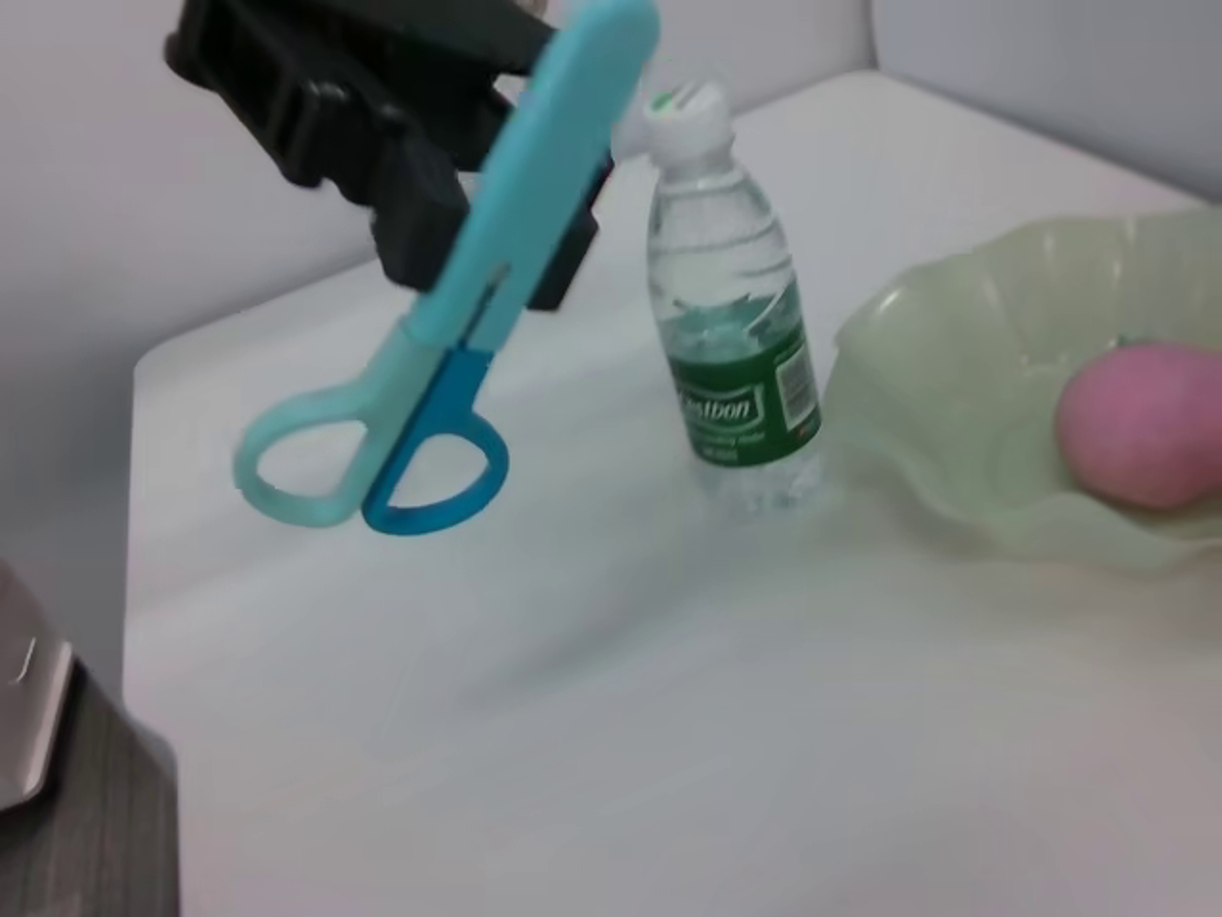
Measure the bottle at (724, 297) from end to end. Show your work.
Actual size: about 18.1 cm
Endpoints: (673, 90), (778, 509)
Apparent size = sqrt((778 - 673)^2 + (509 - 90)^2) = 432 px
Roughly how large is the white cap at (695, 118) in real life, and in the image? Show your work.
Actual size: about 3.1 cm
Endpoints: (647, 135), (728, 108)
Apparent size = sqrt((728 - 647)^2 + (135 - 108)^2) = 85 px
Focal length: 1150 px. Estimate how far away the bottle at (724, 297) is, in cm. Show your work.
Distance = focal length * actual size / apparent size = 1150 * 18.1 / 432 = 48.2 cm
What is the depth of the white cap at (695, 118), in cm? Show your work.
Distance = focal length * actual size / apparent size = 1150 * 3.1 / 85 = 41.9 cm
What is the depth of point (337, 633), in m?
0.52
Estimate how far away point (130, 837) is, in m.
1.53
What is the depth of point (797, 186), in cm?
77.0
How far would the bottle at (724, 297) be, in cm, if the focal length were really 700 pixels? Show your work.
Distance = focal length * actual size / apparent size = 700 * 18.1 / 432 = 29.3 cm
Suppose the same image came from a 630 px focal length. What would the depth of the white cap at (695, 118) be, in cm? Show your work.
Distance = focal length * actual size / apparent size = 630 * 3.1 / 85 = 23.0 cm
